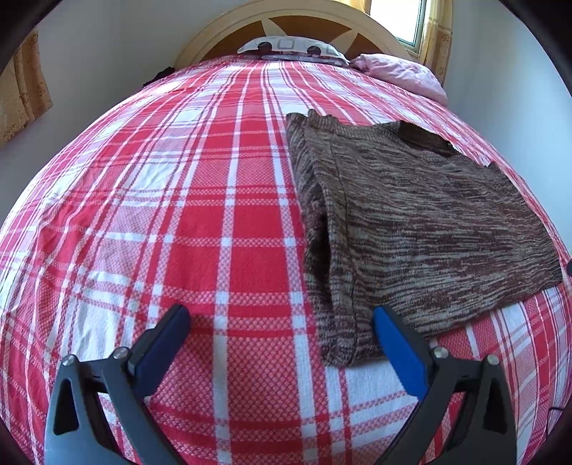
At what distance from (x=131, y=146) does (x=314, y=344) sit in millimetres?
306

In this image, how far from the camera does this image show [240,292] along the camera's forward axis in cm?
11.8

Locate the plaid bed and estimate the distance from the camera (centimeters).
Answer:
(179,215), 15.3 centimeters

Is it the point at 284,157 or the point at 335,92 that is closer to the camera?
the point at 284,157

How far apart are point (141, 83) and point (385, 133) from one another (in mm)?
1916

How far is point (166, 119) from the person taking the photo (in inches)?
10.94

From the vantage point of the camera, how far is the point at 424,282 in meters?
0.123

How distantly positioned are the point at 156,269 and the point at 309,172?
12.9cm

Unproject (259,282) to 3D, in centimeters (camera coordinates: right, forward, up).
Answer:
(-1.1, 12.3, -2.2)

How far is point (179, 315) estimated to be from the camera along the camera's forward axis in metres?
0.095

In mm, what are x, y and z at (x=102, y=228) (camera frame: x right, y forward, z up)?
(-148, 138, 12)

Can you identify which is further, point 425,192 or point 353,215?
point 425,192

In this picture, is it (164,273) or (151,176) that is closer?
(164,273)

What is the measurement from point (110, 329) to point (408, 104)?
0.807m

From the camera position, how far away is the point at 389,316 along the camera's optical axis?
0.091m

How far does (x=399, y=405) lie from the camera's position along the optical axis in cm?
7.8

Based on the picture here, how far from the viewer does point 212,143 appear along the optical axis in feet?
0.732

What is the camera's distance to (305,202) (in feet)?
0.476
